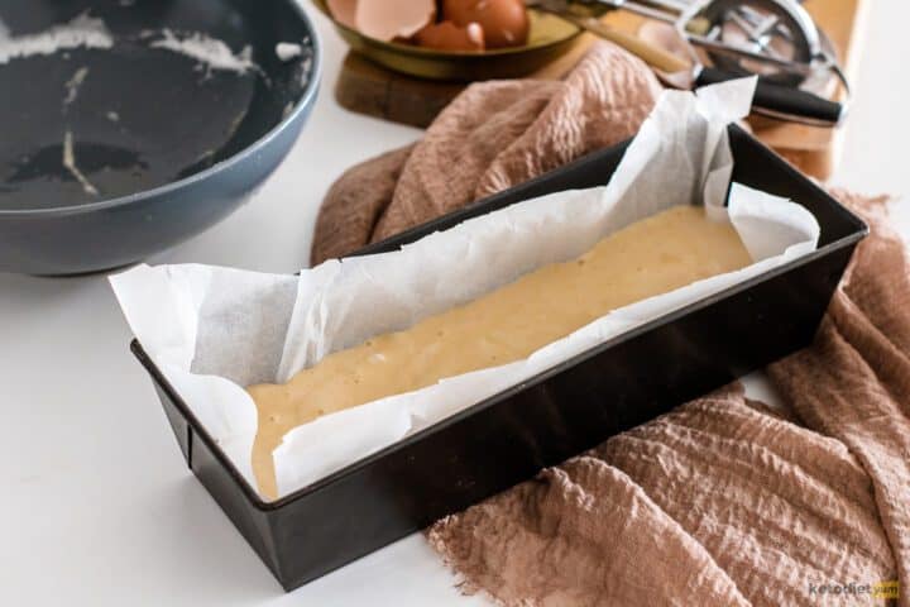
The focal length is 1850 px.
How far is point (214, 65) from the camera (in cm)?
86.9
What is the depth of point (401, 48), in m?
0.89
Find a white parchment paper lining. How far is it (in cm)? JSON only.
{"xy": [430, 282], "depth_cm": 72.9}
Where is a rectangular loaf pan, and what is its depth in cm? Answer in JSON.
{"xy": [541, 400], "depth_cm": 67.7}
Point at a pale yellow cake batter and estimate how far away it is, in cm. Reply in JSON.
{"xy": [502, 324], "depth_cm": 72.9}
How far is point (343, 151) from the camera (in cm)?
88.9
